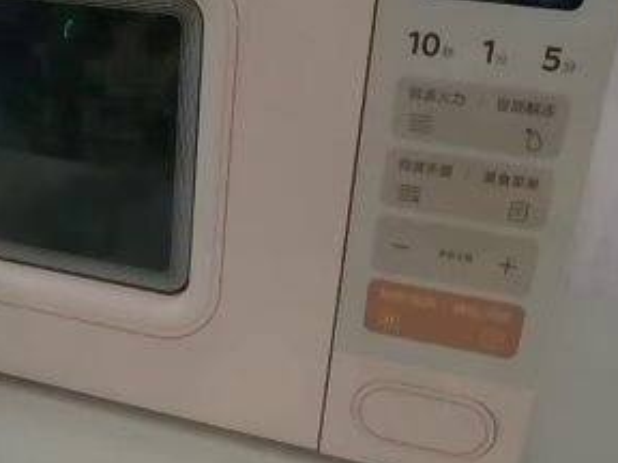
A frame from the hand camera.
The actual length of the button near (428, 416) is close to 6 centimeters.
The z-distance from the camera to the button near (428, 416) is 34 centimeters.
